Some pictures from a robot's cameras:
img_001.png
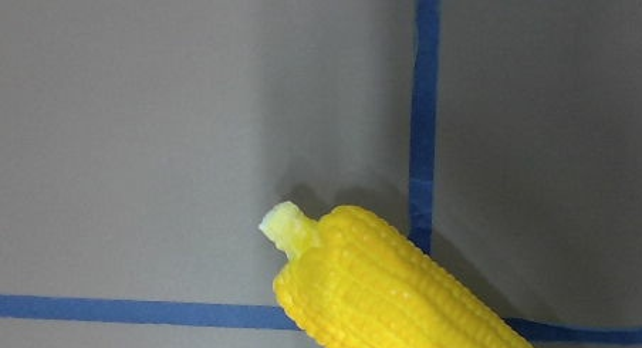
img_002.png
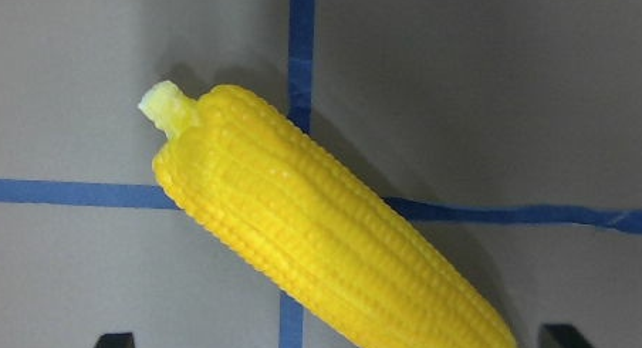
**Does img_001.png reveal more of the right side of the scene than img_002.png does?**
No

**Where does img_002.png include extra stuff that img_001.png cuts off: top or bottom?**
Bottom

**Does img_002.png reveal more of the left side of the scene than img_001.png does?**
No

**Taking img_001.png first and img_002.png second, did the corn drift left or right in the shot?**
Left

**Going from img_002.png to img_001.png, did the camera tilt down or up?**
Up

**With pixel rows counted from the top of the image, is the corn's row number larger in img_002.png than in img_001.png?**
No

